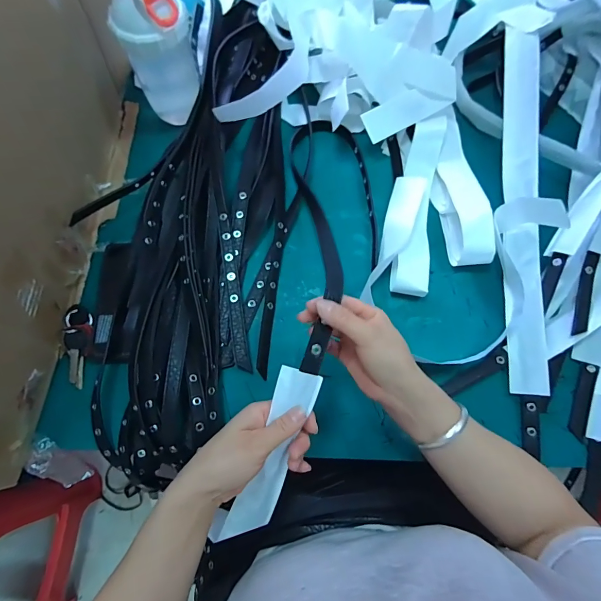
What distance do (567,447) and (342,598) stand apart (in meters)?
0.356

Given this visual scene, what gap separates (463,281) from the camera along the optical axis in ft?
1.715

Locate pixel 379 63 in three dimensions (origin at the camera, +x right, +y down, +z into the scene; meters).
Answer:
(0.114, -0.340, 0.543)

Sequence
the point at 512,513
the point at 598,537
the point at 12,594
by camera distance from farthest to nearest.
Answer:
the point at 12,594, the point at 512,513, the point at 598,537

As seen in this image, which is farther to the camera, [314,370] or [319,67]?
[319,67]

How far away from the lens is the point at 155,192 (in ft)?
1.691

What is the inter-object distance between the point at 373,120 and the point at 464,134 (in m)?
0.176

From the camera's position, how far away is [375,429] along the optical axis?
45.0 cm

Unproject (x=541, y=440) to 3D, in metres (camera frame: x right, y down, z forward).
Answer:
(0.293, 0.171, 0.443)

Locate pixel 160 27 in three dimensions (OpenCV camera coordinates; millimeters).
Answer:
(-169, -328, 452)

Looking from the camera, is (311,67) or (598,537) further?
(311,67)

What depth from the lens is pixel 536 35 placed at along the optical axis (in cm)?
56.4

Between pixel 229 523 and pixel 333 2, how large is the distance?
72.3 cm

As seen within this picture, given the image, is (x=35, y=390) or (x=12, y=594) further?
(x=12, y=594)

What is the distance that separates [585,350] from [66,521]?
1124mm

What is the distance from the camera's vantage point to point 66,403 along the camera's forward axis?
0.463 meters

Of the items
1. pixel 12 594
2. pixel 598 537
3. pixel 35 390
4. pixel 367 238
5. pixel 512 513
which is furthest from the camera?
pixel 12 594

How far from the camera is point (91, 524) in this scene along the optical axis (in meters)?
0.949

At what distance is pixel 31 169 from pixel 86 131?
0.510 ft

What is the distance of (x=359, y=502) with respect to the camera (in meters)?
0.444

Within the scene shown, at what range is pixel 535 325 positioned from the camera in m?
0.478

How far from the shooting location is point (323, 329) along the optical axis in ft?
1.179

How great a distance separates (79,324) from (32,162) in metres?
0.202
